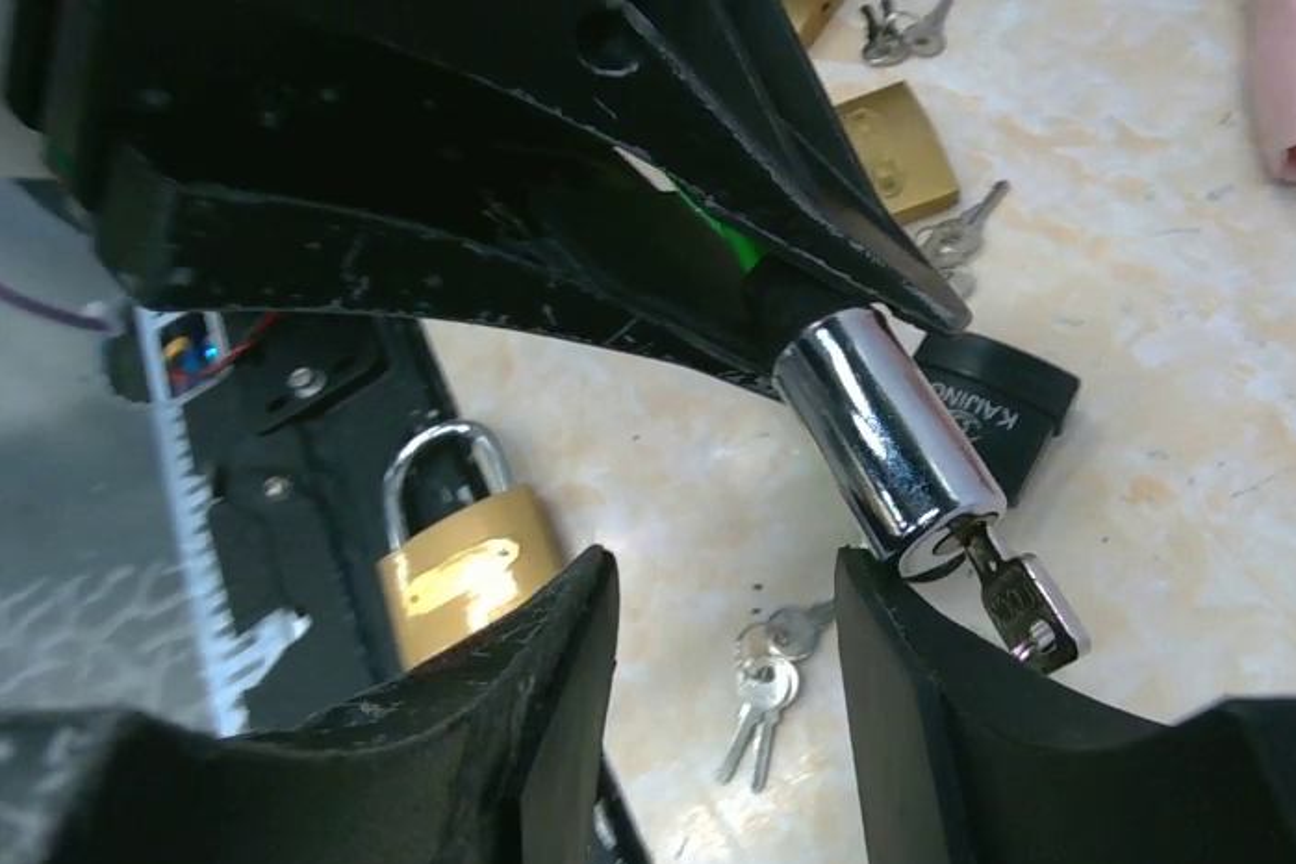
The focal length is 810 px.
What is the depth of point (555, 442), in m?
0.334
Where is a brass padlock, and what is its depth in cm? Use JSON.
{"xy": [462, 573], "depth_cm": 29.7}
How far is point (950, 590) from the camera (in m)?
0.276
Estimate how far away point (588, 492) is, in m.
0.322
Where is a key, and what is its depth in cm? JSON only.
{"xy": [948, 240], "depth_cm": 32.7}
